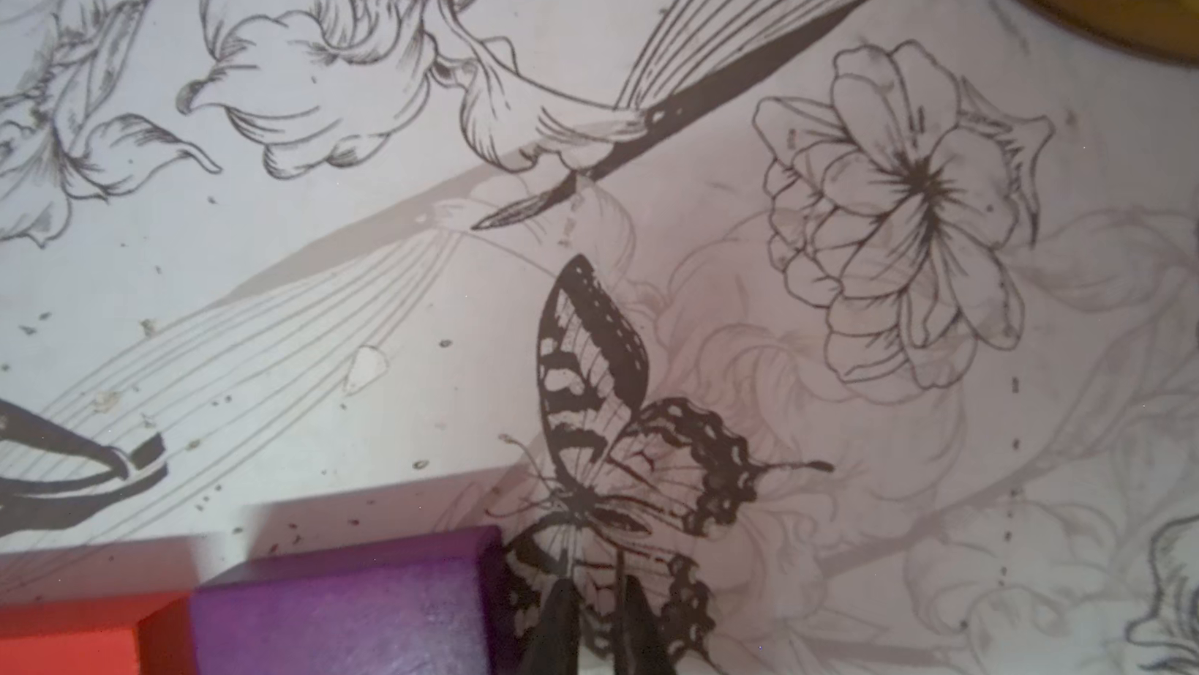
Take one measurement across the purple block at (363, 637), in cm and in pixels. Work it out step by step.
Real size ≈ 5.8 cm
Edges: (195, 659), (489, 622)
Size in pixels = √((489 - 195)² + (659 - 622)²) = 296 px
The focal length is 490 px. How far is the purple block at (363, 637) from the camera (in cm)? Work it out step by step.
Depth = focal length · real size / size in pixels = 490 · 5.8 / 296 = 9.6 cm
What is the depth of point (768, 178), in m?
0.101
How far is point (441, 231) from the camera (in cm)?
10.7
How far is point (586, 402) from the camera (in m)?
0.104
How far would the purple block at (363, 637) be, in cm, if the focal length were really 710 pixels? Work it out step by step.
Depth = focal length · real size / size in pixels = 710 · 5.8 / 296 = 13.9 cm
